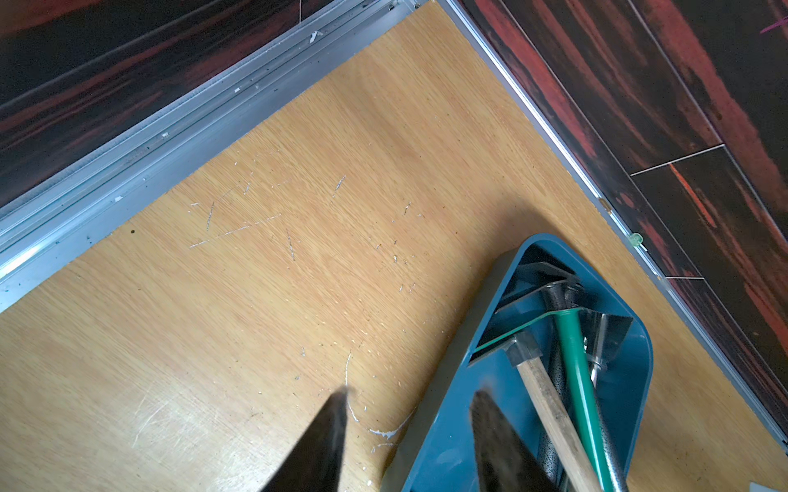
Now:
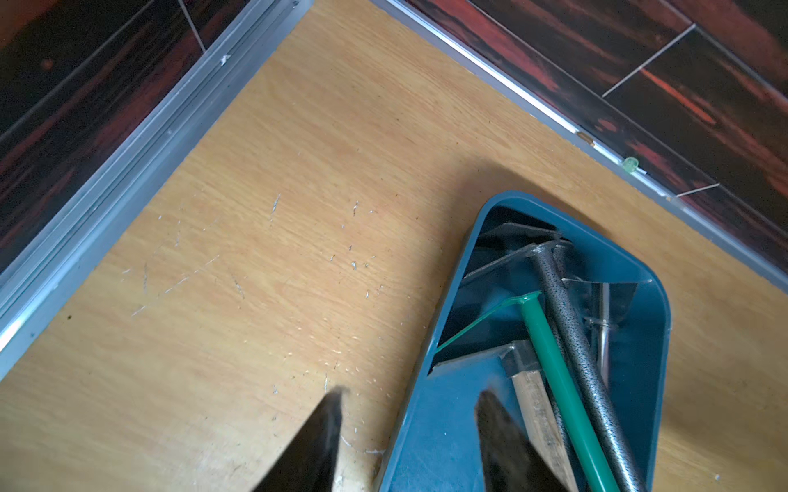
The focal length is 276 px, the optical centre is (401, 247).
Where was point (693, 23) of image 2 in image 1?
[723, 143]
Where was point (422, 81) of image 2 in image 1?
[485, 113]
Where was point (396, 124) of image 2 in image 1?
[456, 144]
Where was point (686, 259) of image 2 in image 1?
[662, 334]
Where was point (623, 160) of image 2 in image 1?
[631, 234]
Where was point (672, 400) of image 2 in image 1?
hidden
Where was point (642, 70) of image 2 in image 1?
[670, 165]
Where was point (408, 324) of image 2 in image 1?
[430, 325]
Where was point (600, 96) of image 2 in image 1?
[628, 174]
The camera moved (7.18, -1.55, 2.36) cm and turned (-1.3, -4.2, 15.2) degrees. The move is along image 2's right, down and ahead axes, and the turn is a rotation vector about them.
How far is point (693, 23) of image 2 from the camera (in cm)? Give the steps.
In image 1: (723, 143)
Lens distortion: small, but non-square pixels can throw off triangulation
Estimated depth: about 27.7 cm
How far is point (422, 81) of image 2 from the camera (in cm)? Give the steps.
In image 1: (485, 113)
Lens distortion: small, but non-square pixels can throw off triangulation
Estimated depth: about 37.9 cm
